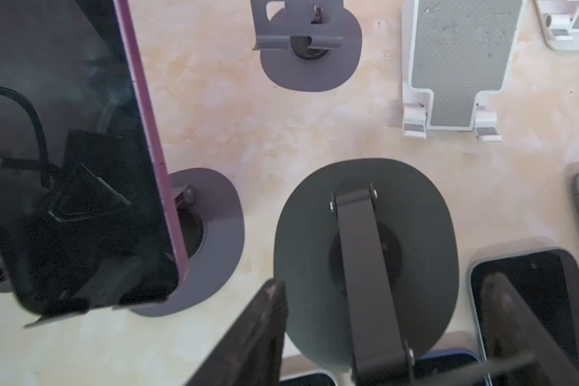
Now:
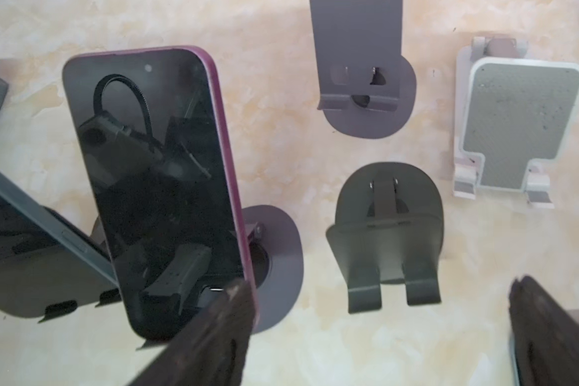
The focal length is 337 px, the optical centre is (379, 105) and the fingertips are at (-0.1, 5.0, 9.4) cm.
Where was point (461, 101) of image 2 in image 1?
[407, 43]
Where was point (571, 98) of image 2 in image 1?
[513, 21]
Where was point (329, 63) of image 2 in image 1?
out of view
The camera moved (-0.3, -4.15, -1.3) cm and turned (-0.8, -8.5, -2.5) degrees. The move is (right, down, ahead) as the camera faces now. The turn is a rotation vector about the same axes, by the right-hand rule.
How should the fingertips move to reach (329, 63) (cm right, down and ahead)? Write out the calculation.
Match in image 1: out of view, so can't triangulate
Depth by eye ≈ 23.3 cm
Right of the camera = (x - centre x) · depth / focal length = (329 - 379) · 23.3 / 337 = -3.5 cm
Down from the camera = (y - centre y) · depth / focal length = (63 - 105) · 23.3 / 337 = -2.9 cm
From the fingertips = (right, down, depth) - fingertips = (-3.5, -2.9, 23.3) - (-0.1, 5.0, 9.4) = (-3.4, -7.9, 13.9) cm
Between the fingers? no
